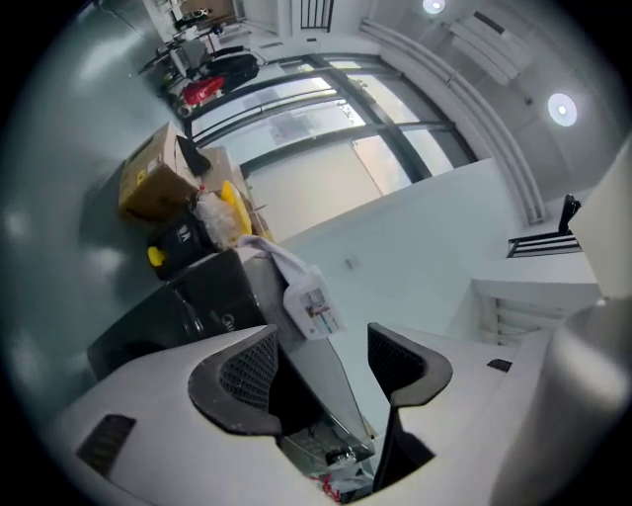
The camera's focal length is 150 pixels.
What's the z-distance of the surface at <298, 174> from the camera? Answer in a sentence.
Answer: In this image, the depth of the surface at <298, 174> is roughly 4.8 ft.
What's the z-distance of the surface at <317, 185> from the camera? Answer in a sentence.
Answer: In this image, the depth of the surface at <317, 185> is roughly 4.8 ft.
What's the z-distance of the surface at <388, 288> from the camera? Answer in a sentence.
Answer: In this image, the depth of the surface at <388, 288> is roughly 3.6 ft.
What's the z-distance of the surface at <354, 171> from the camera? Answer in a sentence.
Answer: In this image, the depth of the surface at <354, 171> is roughly 5.0 ft.
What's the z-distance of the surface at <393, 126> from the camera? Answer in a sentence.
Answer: In this image, the depth of the surface at <393, 126> is roughly 4.9 ft.
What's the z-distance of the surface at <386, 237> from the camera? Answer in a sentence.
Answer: In this image, the depth of the surface at <386, 237> is roughly 3.7 ft.
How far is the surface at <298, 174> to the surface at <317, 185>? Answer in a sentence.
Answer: Between the surface at <298, 174> and the surface at <317, 185>, the distance is 0.8 ft.
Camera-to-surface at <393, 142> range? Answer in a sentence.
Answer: The distance between the lens and the surface at <393, 142> is 5.1 ft.
